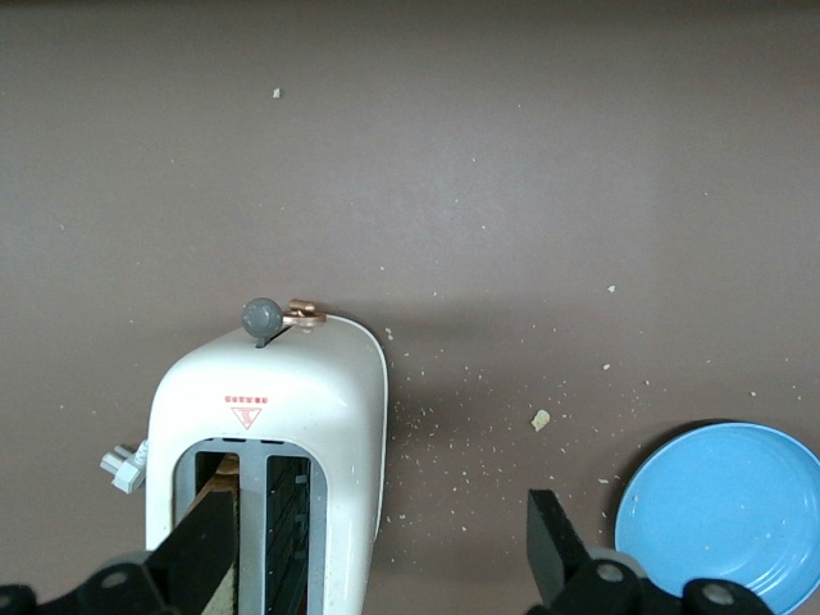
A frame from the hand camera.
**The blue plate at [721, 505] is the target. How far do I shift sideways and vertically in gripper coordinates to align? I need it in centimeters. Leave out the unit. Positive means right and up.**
29.3, -14.0

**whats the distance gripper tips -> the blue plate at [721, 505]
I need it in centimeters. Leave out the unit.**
42.7

